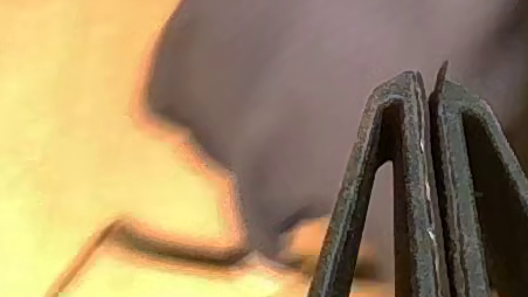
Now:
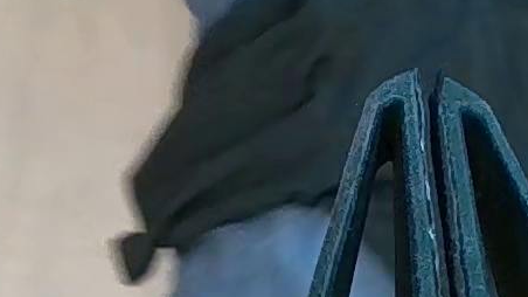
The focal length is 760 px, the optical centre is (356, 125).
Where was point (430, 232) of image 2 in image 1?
on the gripper
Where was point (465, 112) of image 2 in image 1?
on the gripper
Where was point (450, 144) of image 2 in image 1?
on the gripper
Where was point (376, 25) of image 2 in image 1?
out of view
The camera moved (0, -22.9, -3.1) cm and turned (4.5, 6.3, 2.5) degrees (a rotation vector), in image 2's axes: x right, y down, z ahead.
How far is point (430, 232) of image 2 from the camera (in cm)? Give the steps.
Match in image 1: it moves with the camera, so can't triangulate
Depth by eye ≈ 9.5 cm
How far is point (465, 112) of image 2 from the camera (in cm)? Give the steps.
Match in image 1: it moves with the camera, so can't triangulate
Depth by eye ≈ 11.5 cm
